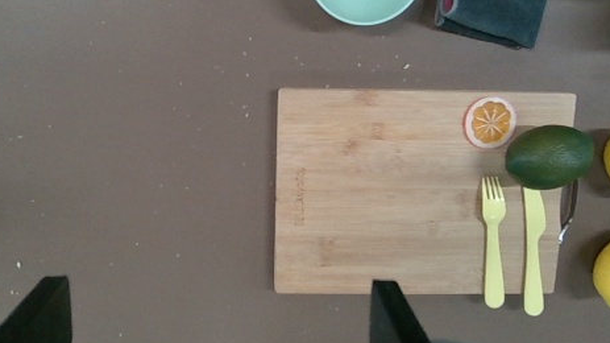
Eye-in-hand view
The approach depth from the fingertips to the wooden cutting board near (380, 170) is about 39.6 cm.
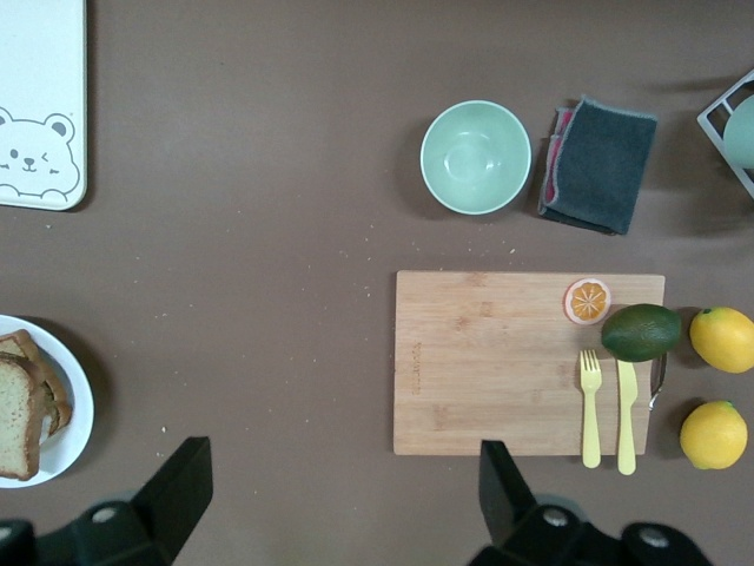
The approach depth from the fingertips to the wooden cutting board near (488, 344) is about 39.2 cm.
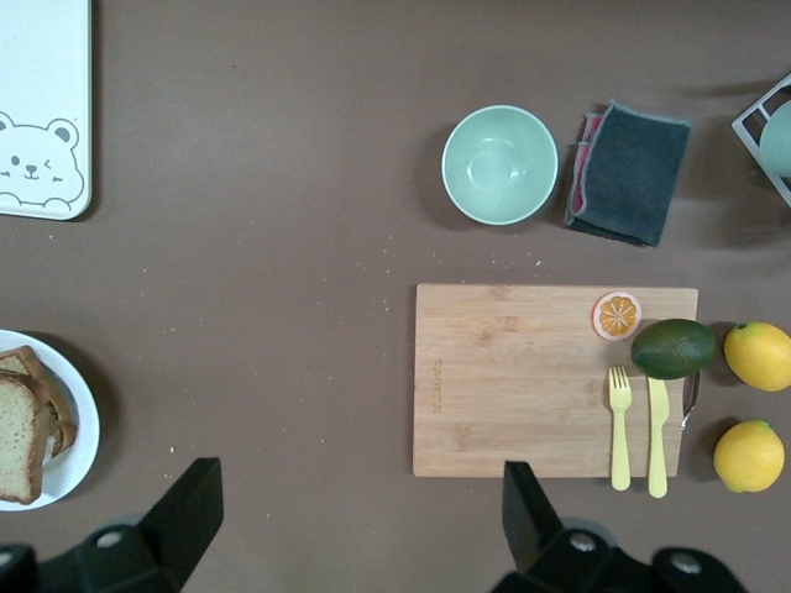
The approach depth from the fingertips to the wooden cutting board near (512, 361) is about 39.3 cm.
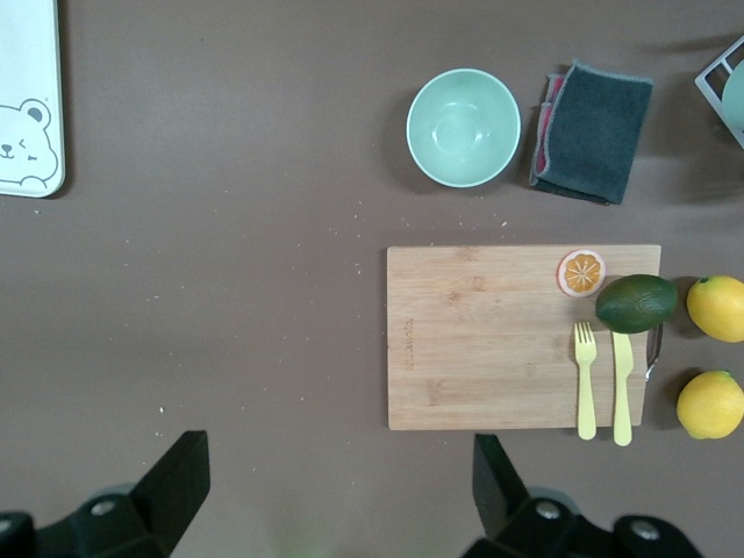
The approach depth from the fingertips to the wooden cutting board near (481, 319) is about 38.4 cm.
